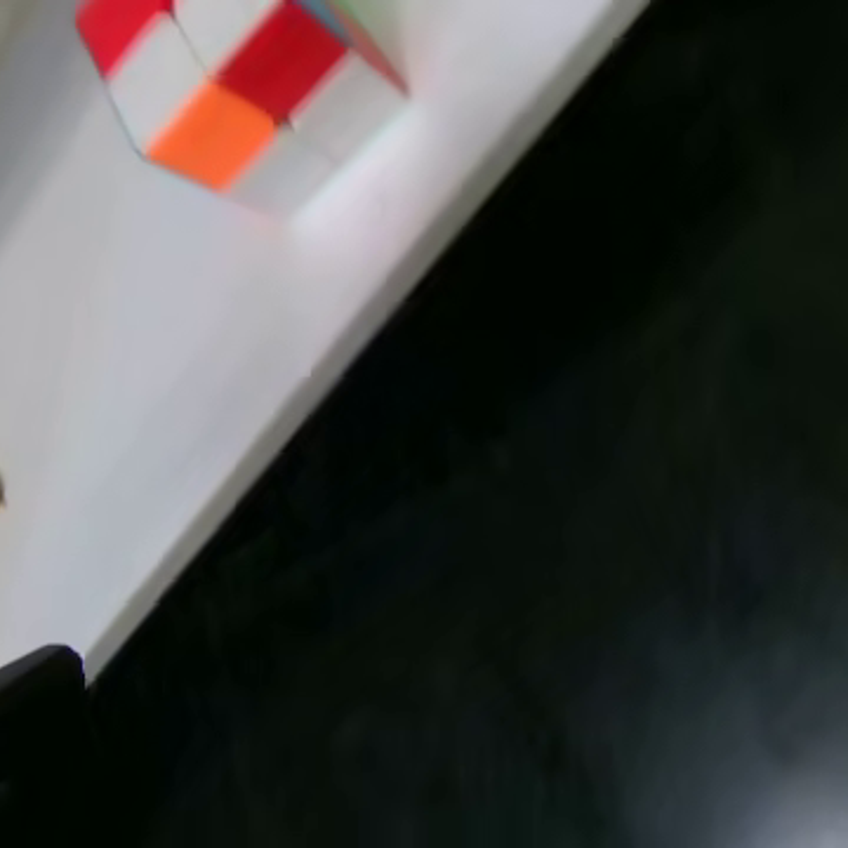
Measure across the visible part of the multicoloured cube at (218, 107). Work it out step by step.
Actual span ≈ 6.9 cm
Edges: (118, 107), (399, 107)
Span in the image = 399 - 118 = 281 px
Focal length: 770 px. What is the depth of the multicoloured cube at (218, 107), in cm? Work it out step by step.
Distance from the camera = focal length · actual span / span in the image = 770 · 6.9 / 281 = 18.9 cm
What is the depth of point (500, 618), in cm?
27.7
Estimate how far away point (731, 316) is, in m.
0.251
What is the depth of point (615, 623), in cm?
25.7
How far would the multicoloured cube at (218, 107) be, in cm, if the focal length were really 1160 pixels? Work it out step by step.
Distance from the camera = focal length · actual span / span in the image = 1160 · 6.9 / 281 = 28.5 cm
